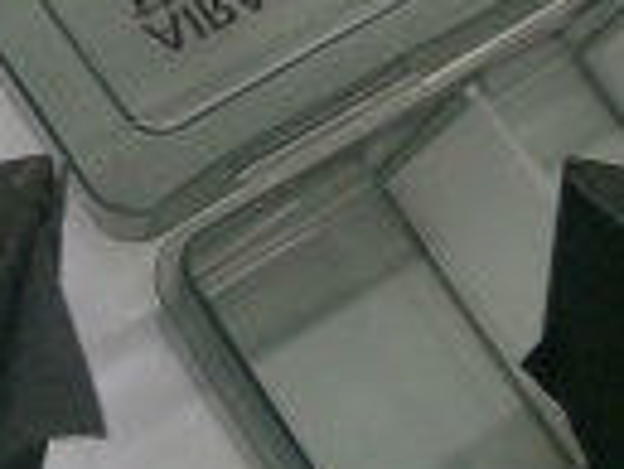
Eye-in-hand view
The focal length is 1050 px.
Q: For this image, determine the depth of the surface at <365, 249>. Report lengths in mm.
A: 183mm
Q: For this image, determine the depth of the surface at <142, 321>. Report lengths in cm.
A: 17.0cm
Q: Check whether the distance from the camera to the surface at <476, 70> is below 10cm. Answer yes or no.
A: no
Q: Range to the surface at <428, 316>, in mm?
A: 183mm
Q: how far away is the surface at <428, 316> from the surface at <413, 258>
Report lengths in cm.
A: 1.0cm
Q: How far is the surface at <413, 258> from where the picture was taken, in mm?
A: 185mm
